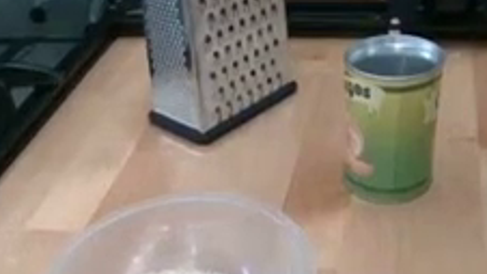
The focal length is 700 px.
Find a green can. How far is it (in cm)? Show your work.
Pixel: (395, 63)
Edges: (395, 35), (395, 201)
Span in pixels = 201 - 35 = 166 px
Real span ~ 11.7 cm
Distance from the camera = focal length * real span / span in pixels = 700 * 11.7 / 166 = 49.3 cm
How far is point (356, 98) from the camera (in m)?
0.469
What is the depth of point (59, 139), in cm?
62.2
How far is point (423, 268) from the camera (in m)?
0.450
